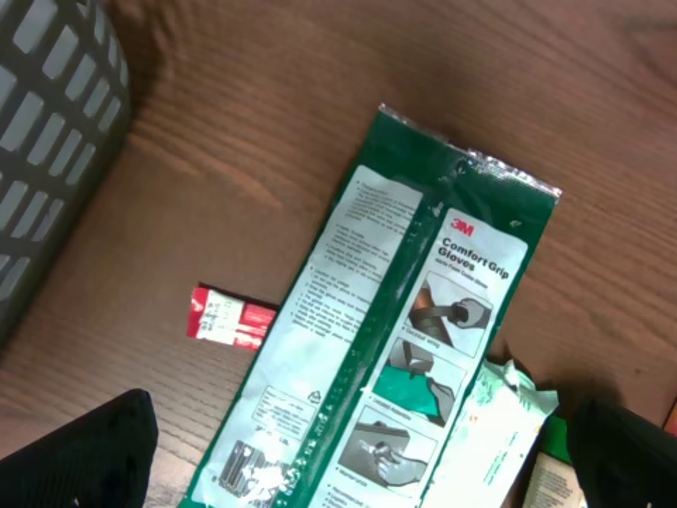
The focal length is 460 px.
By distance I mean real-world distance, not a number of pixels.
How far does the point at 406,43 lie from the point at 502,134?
101 millimetres

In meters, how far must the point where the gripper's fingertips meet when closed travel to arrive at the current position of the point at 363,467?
0.21

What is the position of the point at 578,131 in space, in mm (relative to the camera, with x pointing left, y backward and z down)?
(-189, -350, -96)

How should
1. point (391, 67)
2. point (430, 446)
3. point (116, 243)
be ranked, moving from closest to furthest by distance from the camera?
point (430, 446), point (116, 243), point (391, 67)

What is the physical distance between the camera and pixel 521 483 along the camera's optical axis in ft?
0.99

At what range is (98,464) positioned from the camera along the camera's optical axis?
0.08 meters

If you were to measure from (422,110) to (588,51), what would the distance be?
15.2 cm

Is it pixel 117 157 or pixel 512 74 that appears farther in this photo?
pixel 512 74

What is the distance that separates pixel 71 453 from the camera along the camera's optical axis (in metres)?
0.07

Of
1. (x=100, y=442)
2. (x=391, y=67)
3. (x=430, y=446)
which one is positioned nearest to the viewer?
(x=100, y=442)

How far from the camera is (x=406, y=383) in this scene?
28.6 cm

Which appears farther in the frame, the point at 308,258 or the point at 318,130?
the point at 318,130

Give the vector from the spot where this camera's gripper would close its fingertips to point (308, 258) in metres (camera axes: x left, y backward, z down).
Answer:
(0.023, -0.211, -0.031)

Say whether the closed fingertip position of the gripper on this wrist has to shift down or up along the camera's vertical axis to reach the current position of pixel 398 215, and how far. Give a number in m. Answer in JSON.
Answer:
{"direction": "up", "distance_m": 0.060}

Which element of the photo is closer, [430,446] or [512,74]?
[430,446]

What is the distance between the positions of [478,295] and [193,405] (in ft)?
0.66

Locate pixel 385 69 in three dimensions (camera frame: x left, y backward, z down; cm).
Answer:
(-3.6, -34.3, -13.8)

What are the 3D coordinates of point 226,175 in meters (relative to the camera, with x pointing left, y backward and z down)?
(0.078, -0.324, -0.055)

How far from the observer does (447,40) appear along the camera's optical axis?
1.150ft

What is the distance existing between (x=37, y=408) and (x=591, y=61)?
47.5 centimetres

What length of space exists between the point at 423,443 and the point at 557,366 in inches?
4.78

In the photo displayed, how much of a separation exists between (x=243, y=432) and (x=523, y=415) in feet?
0.58

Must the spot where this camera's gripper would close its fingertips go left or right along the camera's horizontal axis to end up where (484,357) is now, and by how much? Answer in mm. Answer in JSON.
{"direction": "right", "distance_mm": 91}

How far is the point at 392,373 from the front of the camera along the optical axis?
288 mm

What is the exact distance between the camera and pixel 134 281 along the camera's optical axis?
311 mm

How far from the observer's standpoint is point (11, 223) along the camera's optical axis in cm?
22.5

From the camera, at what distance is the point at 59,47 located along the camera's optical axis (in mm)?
197
